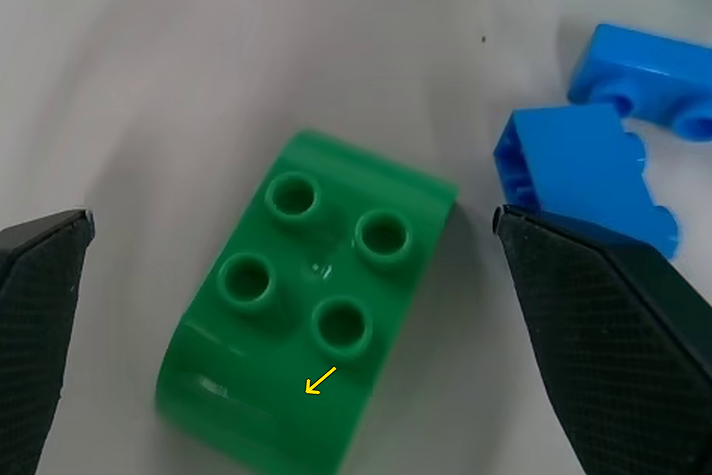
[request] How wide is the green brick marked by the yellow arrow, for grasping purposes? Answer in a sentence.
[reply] Side to side, the width of the green brick marked by the yellow arrow is about 30 mm.
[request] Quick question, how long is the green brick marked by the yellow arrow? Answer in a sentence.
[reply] At its longest, the green brick marked by the yellow arrow measures roughly 55 mm.
